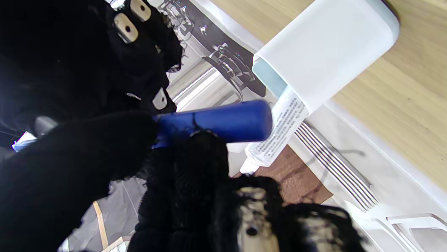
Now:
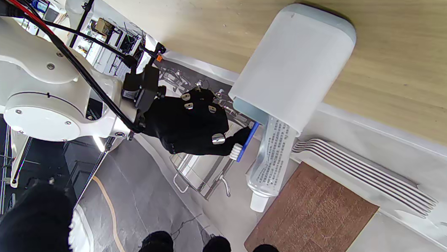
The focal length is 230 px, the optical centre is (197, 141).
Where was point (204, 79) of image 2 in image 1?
[210, 26]
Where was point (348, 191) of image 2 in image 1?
[312, 175]
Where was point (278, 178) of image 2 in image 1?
[276, 151]
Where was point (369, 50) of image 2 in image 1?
[399, 56]
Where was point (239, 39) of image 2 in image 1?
out of view
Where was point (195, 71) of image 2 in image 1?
[203, 13]
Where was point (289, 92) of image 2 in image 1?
[317, 72]
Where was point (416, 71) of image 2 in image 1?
[427, 90]
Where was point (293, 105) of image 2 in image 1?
[316, 86]
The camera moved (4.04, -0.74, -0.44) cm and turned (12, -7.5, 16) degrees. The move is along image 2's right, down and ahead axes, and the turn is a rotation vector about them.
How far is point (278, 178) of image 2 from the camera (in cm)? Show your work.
Match in image 1: (276, 151)
Lens distortion: small
Without the rotation = (276, 151) rotated by (-12, 7.5, -16) degrees = (320, 173)
Disparity in x = 320 - 278 = 42 px
Pixels from centre = 320 - 197 = 123 px
Depth = (focal length × move right - pixels from centre × move ahead) / disparity = (230 × 4.04 - 123 × (-0.44)) / 42 = (929.2 - (-54.12)) / 42 = 983.32 / 42 = 23.4 cm
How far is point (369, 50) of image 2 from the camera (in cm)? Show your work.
Match in image 1: (399, 56)
Lens distortion: small
Without the rotation = (399, 56) rotated by (-12, 7.5, -16) degrees = (411, 43)
Disparity in x = 411 - 369 = 42 px
Pixels from centre = 411 - 197 = 214 px
Depth = (focal length × move right - pixels from centre × move ahead) / disparity = (230 × 4.04 - 214 × (-0.44)) / 42 = (929.2 - (-94.16)) / 42 = 1023.36 / 42 = 24.4 cm
